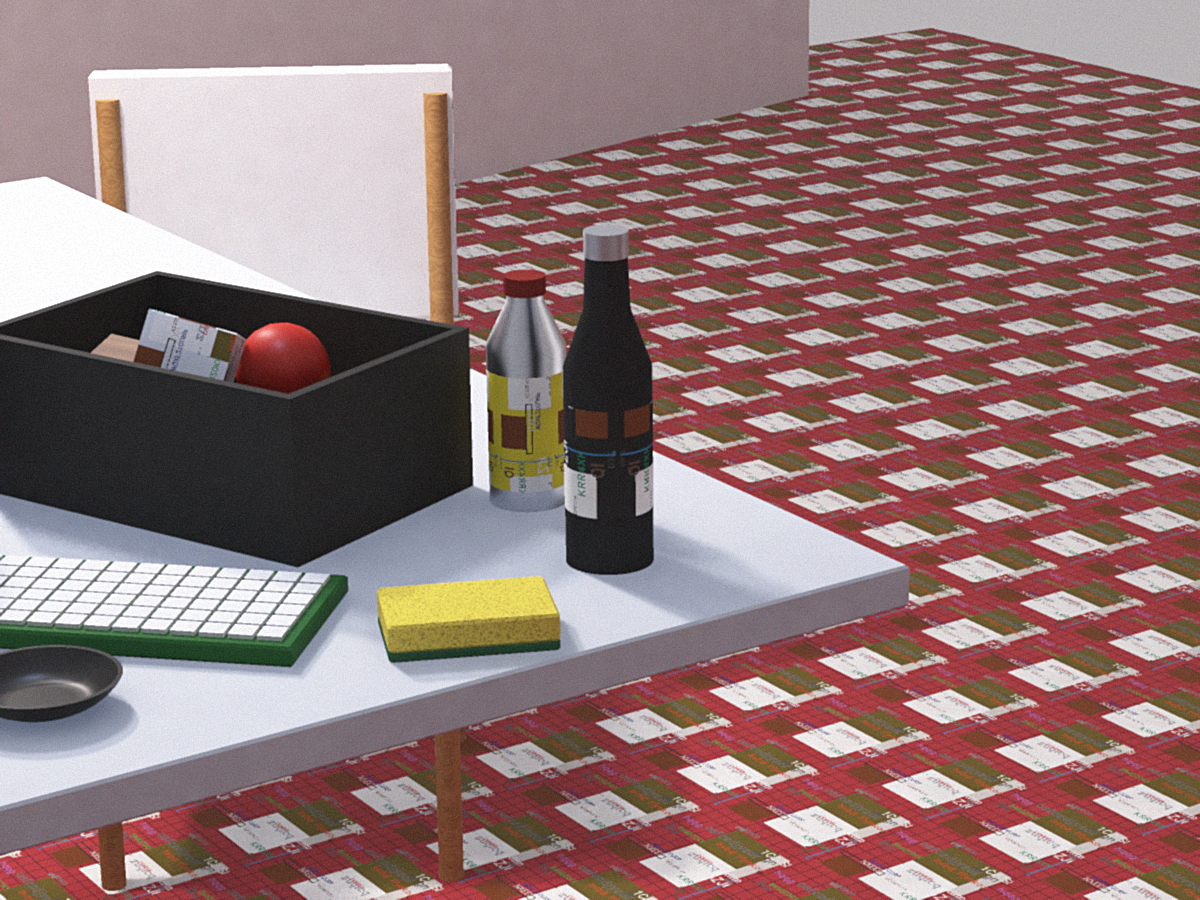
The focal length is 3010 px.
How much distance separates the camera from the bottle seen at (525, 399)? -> about 2.12 meters
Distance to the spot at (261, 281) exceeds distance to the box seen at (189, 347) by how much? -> about 0.62 meters
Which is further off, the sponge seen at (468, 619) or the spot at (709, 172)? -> the spot at (709, 172)
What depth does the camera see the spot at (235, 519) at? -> about 2.07 meters
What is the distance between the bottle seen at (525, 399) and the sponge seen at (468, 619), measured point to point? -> about 0.27 meters
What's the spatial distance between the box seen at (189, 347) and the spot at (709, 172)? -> about 4.59 meters
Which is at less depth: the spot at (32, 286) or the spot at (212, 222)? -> the spot at (32, 286)
